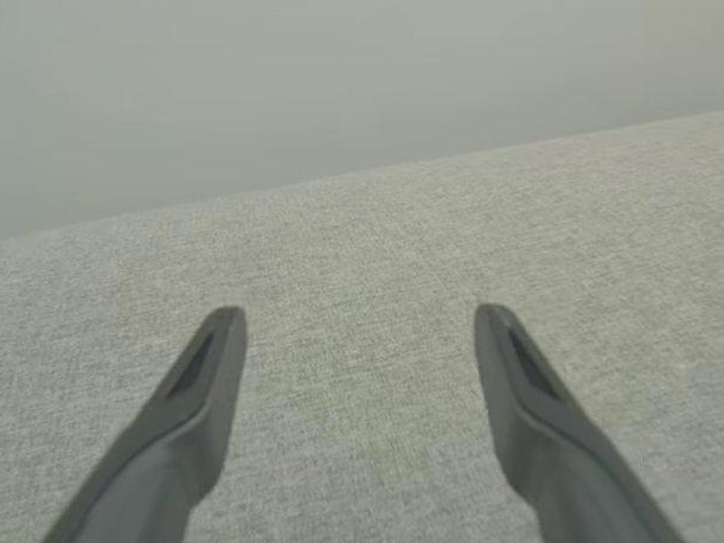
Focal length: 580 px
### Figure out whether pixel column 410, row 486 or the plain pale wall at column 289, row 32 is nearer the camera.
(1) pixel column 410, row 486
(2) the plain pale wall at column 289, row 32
1

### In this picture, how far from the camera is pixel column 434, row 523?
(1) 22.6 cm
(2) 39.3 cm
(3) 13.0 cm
3

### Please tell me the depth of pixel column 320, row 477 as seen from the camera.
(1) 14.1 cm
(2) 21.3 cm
1

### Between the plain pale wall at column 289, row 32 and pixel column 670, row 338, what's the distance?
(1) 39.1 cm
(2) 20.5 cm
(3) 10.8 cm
1

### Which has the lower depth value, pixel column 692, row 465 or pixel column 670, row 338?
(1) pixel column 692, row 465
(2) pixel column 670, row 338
1

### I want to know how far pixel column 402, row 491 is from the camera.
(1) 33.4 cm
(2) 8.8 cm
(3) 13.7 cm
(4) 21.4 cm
3

